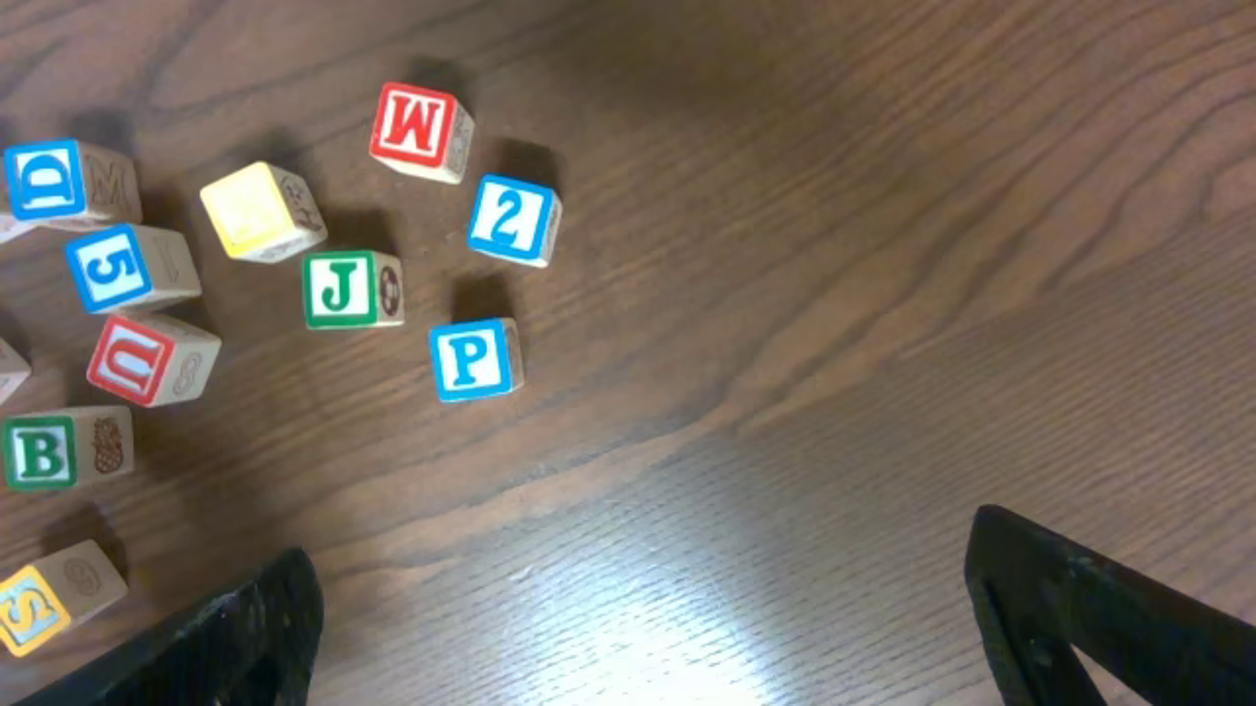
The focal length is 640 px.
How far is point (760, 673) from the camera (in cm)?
28.8
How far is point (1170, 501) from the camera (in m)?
0.279
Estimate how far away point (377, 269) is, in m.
0.256
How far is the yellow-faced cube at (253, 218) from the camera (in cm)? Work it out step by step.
Actual size ≈ 3.9 cm
Edges: (220, 234), (309, 192)
Size in the image = sqrt((309 - 220)^2 + (234 - 192)^2) = 98 px
Distance = focal length * actual size / size in the image = 640 * 3.9 / 98 = 25.5 cm
